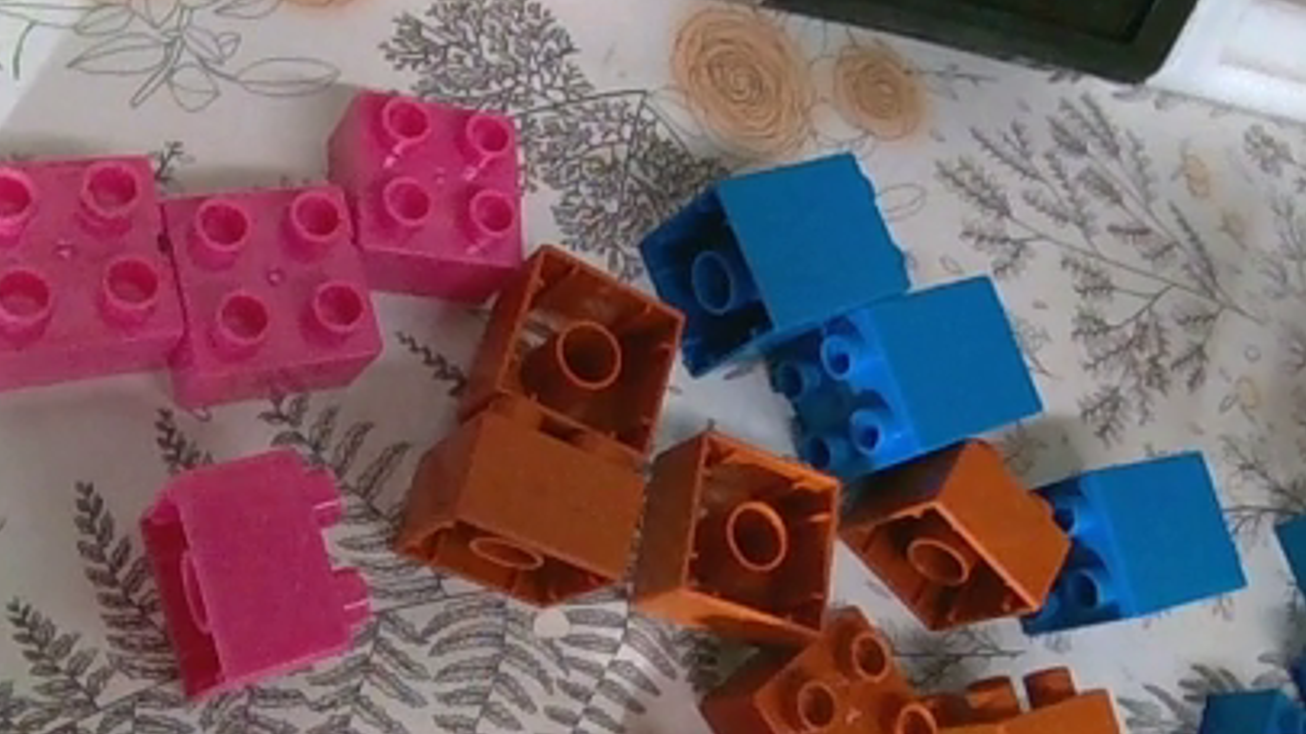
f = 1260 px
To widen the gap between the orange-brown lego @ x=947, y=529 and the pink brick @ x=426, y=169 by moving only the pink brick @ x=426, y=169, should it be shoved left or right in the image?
left

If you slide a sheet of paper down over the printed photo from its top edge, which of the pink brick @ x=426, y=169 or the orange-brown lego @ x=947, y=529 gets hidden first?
the pink brick

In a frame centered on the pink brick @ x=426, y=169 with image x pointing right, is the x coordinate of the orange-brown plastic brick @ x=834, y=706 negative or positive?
positive

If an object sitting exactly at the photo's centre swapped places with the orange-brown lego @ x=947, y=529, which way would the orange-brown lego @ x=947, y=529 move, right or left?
left

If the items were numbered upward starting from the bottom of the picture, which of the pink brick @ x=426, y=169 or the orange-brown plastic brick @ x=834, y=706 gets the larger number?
the pink brick

